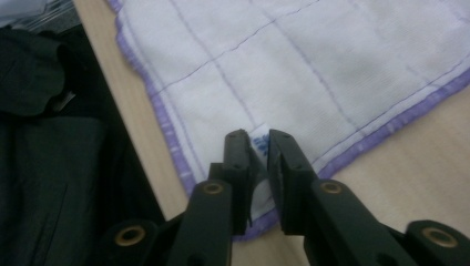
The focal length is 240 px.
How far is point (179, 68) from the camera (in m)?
0.145
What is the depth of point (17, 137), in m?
0.211
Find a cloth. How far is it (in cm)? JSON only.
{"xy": [324, 70], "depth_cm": 13.0}
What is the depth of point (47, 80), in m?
0.237
